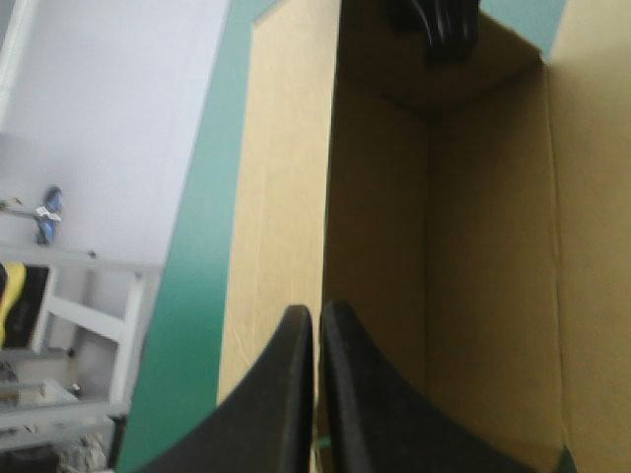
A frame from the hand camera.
nearer to lens (pixel (201, 173) / pixel (260, 429)) - pixel (260, 429)
distance from camera to pixel (180, 347) - 59.3 centimetres
distance pixel (201, 173) to pixel (180, 347) - 22.4 centimetres
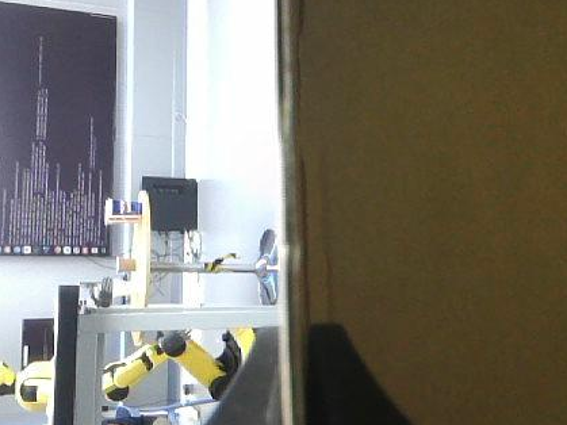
nearer to lens (pixel (94, 237) / pixel (168, 349)) - pixel (168, 349)
distance from camera to pixel (60, 22) - 649.7 centimetres
distance pixel (60, 22) to pixel (103, 113) - 95.6 centimetres
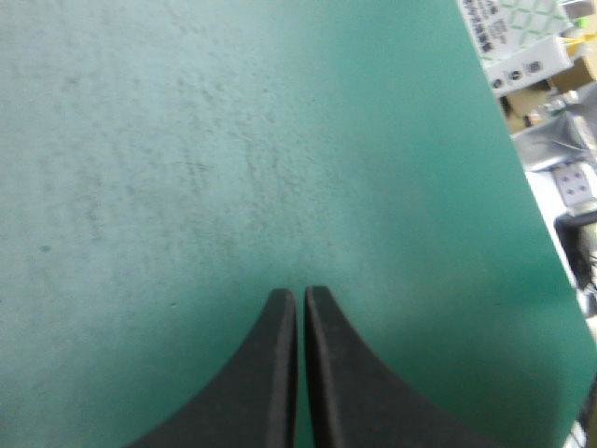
nearer to lens (pixel (18, 175) / pixel (506, 430)) - pixel (18, 175)
distance from camera to pixel (22, 117) - 23.9 centimetres
distance pixel (506, 430) to pixel (467, 145) - 37.6 centimetres
